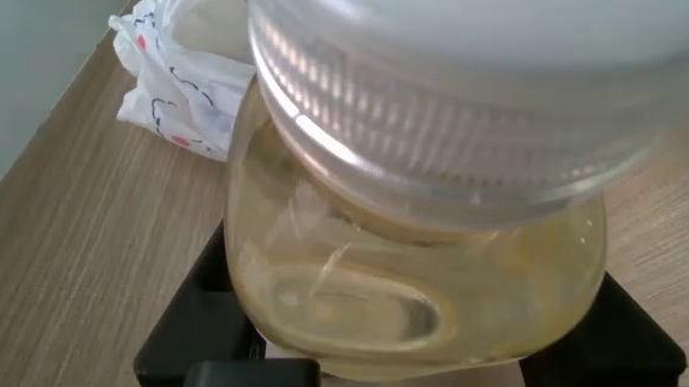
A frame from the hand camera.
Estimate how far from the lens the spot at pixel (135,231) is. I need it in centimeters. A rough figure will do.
24 centimeters
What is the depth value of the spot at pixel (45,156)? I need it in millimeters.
238 millimeters
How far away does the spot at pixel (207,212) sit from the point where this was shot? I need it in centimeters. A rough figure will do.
27 centimeters
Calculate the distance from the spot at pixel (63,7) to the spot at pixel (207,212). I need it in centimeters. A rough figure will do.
157 centimeters
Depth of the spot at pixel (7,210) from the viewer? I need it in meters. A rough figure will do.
0.21 meters
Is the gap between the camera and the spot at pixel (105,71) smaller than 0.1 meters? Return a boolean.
False
